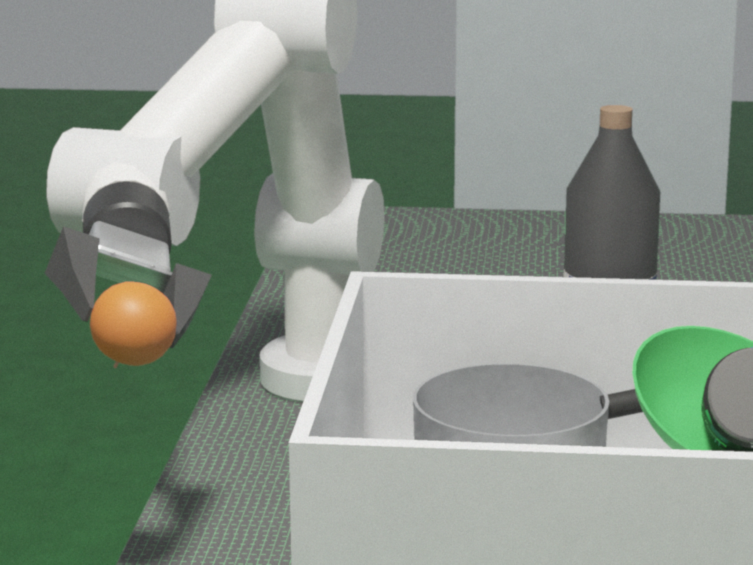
distance from camera to the spot at pixel [434, 420] in meters? Return JSON.
Answer:
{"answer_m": 1.57}
distance from camera to the spot at pixel [281, 339] in meters? Return JSON.
Answer:
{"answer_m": 1.94}
distance from camera to the spot at pixel [546, 79] in meters? Return JSON.
Answer:
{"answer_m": 3.58}
distance from camera to the spot at pixel [510, 395] in meters? Return JSON.
Answer:
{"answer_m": 1.70}
distance from camera to the spot at pixel [526, 266] in meters? Return JSON.
Answer:
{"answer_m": 2.29}
distance from camera to the spot at pixel [205, 504] in meters? Return JSON.
Answer:
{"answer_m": 1.64}
Range to the spot at pixel [221, 334] in meters? Return JSON.
Answer:
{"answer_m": 3.93}
For the log: distance between the spot at pixel [221, 334] and the spot at pixel [510, 395] in meters? Return JSON.
Answer:
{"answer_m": 2.28}
